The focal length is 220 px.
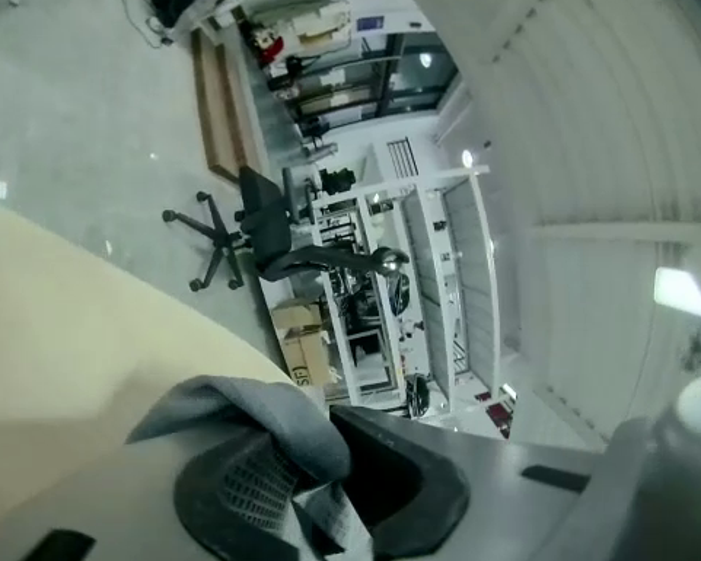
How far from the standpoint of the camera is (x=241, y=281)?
127.8 centimetres

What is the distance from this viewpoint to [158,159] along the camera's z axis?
2.608 ft

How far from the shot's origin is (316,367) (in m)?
1.499

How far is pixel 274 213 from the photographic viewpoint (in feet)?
3.286

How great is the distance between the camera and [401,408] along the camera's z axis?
165.8 cm

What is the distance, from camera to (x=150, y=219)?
2.361ft

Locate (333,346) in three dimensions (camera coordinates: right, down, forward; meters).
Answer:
(-0.130, 0.513, 1.668)

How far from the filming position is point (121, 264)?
1.806ft

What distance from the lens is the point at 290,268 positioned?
108.4 cm

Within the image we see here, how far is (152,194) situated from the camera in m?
0.743

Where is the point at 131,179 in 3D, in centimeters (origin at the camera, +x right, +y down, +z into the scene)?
(-90.9, -46.6, 63.5)

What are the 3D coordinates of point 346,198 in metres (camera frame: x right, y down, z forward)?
(-0.022, -0.566, 1.496)
